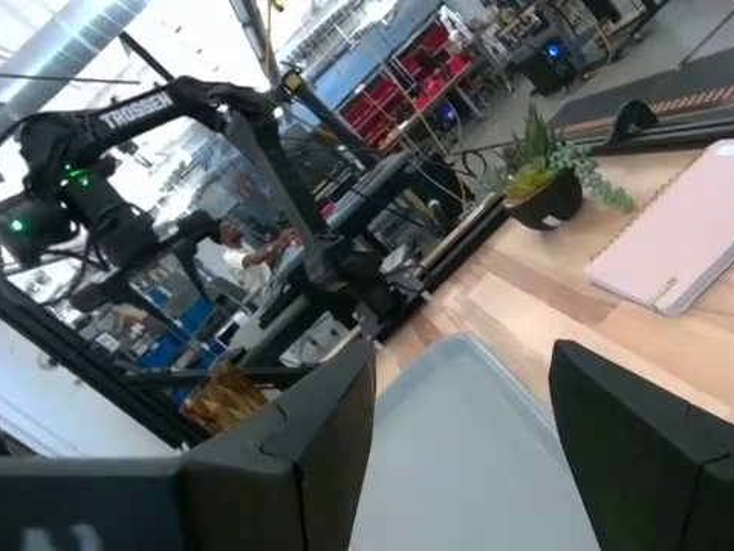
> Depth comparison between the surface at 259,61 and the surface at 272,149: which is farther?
The surface at 259,61.
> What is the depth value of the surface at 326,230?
76.9cm.
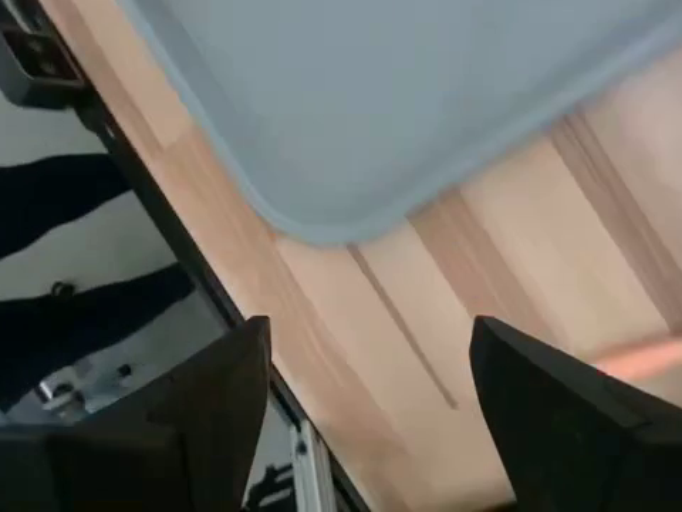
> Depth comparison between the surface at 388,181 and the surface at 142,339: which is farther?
The surface at 142,339.
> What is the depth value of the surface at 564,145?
25.3cm.
